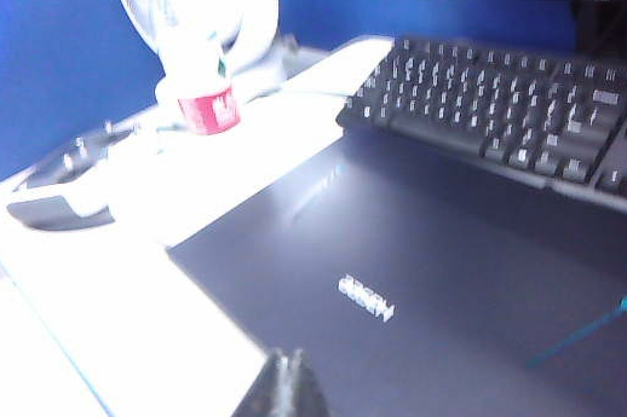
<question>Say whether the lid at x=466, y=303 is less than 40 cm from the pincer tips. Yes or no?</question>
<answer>yes</answer>
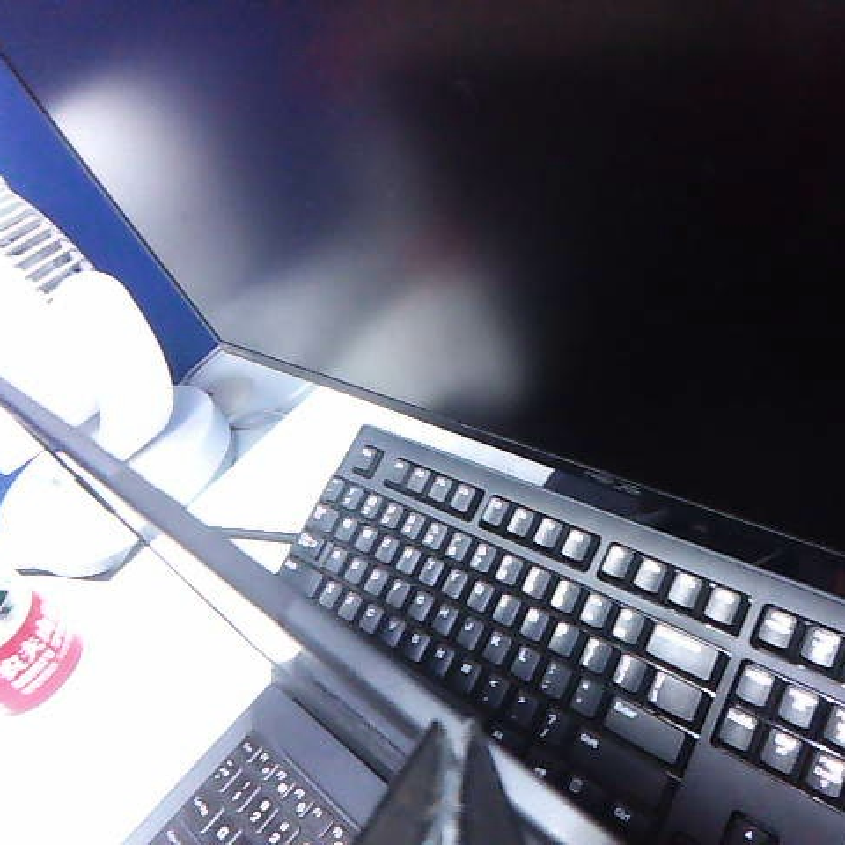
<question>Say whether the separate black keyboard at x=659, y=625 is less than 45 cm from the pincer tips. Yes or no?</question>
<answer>yes</answer>
